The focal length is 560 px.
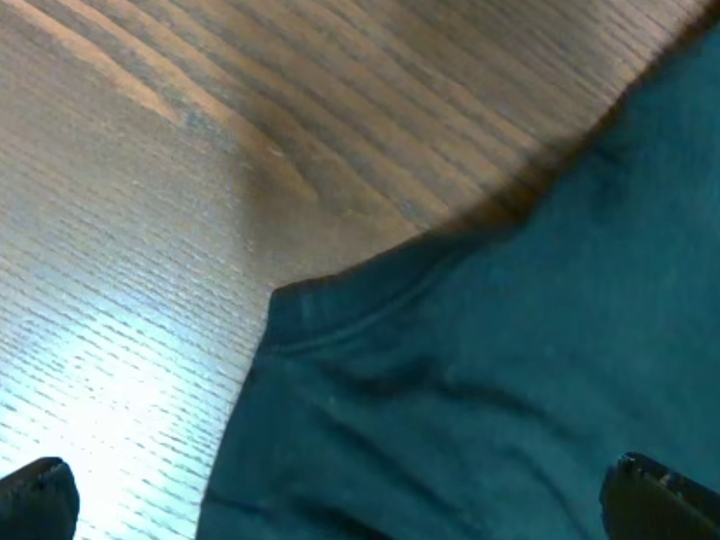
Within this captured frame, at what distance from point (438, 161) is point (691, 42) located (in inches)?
4.96

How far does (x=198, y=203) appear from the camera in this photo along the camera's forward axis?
21.8 cm

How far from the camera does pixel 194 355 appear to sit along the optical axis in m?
0.222

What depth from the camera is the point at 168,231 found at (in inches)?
8.54

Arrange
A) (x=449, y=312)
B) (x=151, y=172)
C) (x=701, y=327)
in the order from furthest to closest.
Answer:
(x=701, y=327), (x=449, y=312), (x=151, y=172)

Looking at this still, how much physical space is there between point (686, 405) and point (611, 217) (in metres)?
0.099

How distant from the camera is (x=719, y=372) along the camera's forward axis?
0.267 metres

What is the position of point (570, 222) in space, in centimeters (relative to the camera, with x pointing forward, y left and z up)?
(24.5, -9.0, 2.0)

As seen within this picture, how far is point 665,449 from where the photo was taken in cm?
26.6

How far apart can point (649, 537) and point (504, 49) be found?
0.202m

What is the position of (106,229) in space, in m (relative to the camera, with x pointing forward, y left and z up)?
(0.213, 0.098, 0.016)

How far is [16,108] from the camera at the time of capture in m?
0.203

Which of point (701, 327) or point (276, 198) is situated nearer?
point (276, 198)

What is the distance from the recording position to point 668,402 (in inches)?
10.39

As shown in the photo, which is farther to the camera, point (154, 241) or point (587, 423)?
point (587, 423)

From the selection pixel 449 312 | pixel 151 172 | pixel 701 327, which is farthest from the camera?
pixel 701 327

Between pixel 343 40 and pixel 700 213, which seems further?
pixel 700 213

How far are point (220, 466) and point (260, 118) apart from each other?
14.1 cm

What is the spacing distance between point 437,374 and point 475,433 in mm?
33

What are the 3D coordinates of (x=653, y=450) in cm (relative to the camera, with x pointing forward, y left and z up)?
(26.5, -13.8, -8.5)

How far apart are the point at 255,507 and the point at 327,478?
3.3cm

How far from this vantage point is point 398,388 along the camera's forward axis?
0.237 m

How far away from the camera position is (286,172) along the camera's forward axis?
0.732 ft
